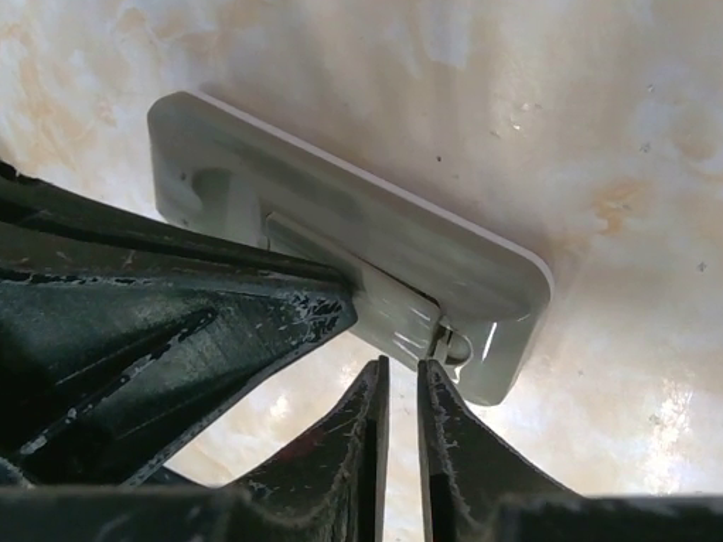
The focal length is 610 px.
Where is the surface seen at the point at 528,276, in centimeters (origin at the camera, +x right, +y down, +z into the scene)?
(4.0, 0.1, 14.5)

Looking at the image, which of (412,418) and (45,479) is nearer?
(45,479)

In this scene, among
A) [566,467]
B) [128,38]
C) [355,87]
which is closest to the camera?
[355,87]

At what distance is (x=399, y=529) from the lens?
0.851ft

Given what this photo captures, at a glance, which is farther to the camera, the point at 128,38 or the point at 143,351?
the point at 128,38

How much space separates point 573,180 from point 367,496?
0.281 ft

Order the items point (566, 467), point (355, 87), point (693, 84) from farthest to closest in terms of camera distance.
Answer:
point (566, 467), point (355, 87), point (693, 84)

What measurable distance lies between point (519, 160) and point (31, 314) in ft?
0.367

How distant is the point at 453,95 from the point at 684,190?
0.188ft

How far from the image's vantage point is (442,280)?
149mm

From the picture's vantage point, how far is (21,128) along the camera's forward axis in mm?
275

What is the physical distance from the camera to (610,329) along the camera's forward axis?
5.96 inches

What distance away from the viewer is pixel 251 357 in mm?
154

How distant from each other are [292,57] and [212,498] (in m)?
0.153

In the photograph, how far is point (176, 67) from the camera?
0.200 meters

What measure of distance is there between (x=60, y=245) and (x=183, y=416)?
50 mm

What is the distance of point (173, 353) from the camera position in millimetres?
146

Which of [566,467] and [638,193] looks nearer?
[638,193]

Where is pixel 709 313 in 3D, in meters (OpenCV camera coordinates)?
(0.080, 0.010, 0.134)

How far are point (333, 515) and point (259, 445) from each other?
243 mm

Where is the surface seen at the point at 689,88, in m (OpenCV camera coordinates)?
(0.065, -0.036, 0.115)

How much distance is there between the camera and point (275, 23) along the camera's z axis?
0.168m

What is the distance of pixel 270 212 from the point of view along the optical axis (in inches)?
6.80
